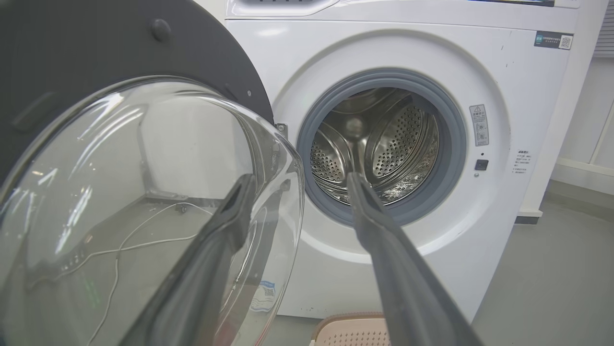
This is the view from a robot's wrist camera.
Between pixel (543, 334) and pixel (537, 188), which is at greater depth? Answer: Pixel (537, 188).
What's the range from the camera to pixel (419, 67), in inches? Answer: 16.6 inches.
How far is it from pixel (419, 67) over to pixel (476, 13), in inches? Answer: 4.6 inches.
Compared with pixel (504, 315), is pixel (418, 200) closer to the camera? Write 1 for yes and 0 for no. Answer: 1
